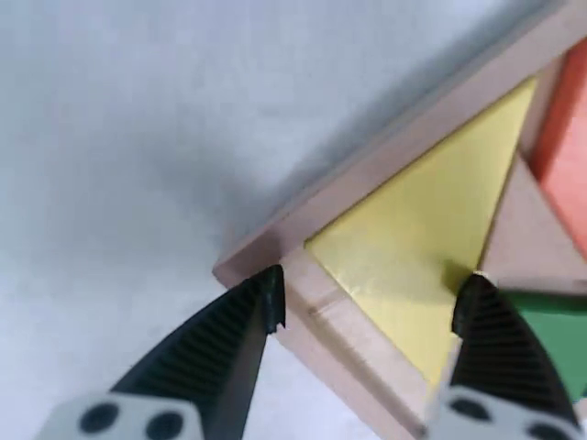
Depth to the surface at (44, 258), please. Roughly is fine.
Approximately 13 cm
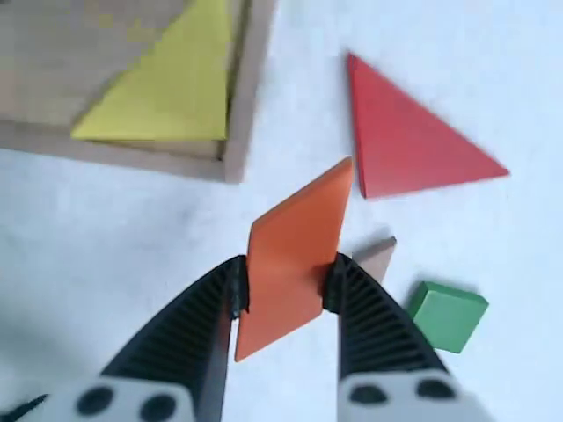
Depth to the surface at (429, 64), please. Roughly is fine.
Approximately 18 cm
